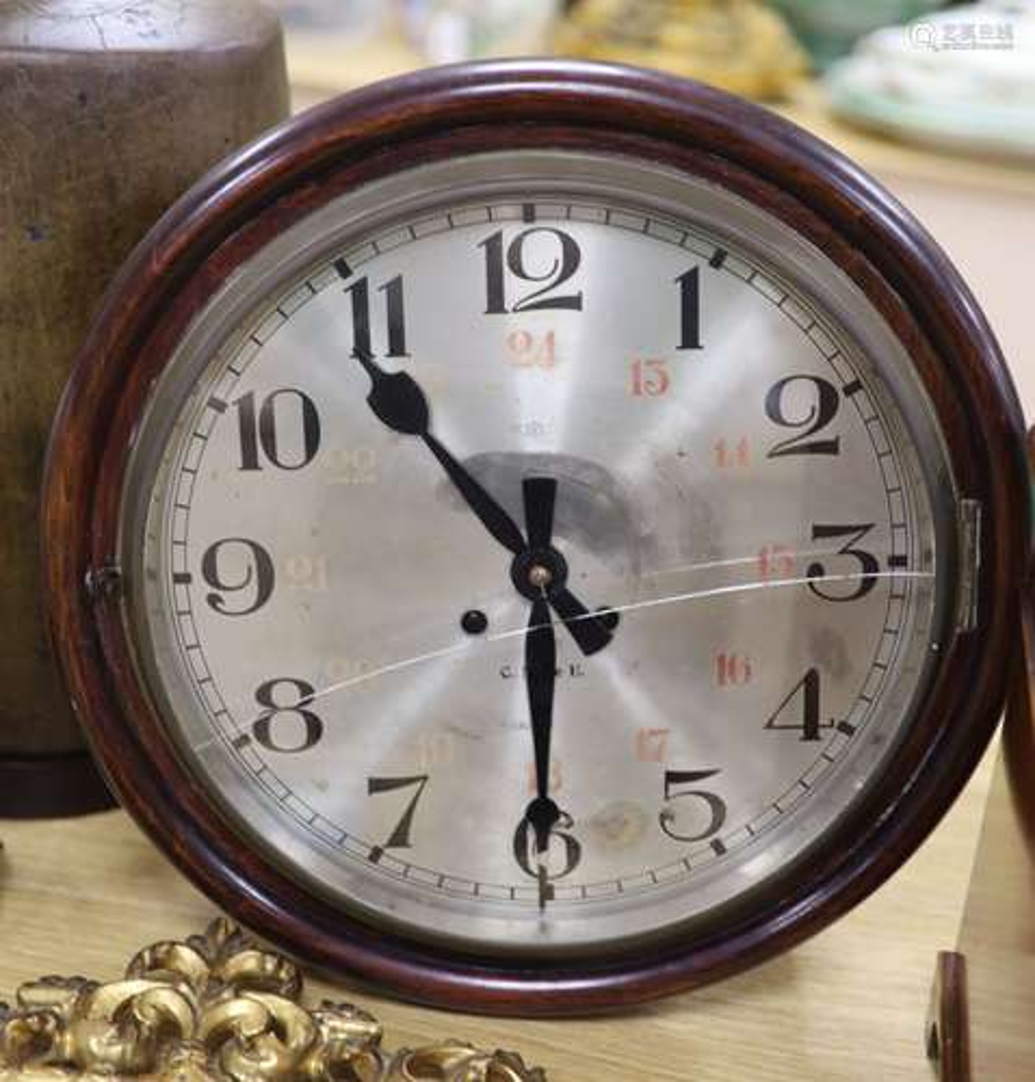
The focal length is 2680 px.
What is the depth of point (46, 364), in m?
1.13
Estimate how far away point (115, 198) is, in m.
1.10
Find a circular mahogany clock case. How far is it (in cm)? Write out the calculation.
Pixel: (540, 537)
Endpoints: (46, 546), (1025, 529)
Size in the image = sqrt((1025 - 46)^2 + (546 - 529)^2) = 979 px
Physical size: about 37.8 cm
Depth = focal length * physical size / size in the image = 2680 * 37.8 / 979 = 103.5 cm
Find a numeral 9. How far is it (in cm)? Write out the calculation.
Pixel: (239, 574)
Endpoints: (228, 537), (250, 615)
Size in the image = sqrt((250 - 228)^2 + (615 - 537)^2) = 81 px
Physical size: about 3.2 cm
Depth = focal length * physical size / size in the image = 2680 * 3.2 / 81 = 105.9 cm
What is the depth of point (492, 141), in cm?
99.3
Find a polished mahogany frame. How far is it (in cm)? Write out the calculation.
Pixel: (468, 130)
Endpoints: (53, 555), (1014, 433)
Size in the image = sqrt((1014 - 53)^2 + (555 - 433)^2) = 969 px
Physical size: about 36.6 cm
Depth = focal length * physical size / size in the image = 2680 * 36.6 / 969 = 101.2 cm
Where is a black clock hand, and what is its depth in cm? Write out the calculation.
Pixel: (542, 667)
Endpoints: (538, 477), (542, 905)
Size in the image = sqrt((542 - 538)^2 + (905 - 477)^2) = 428 px
Physical size: about 16.8 cm
Depth = focal length * physical size / size in the image = 2680 * 16.8 / 428 = 105.2 cm
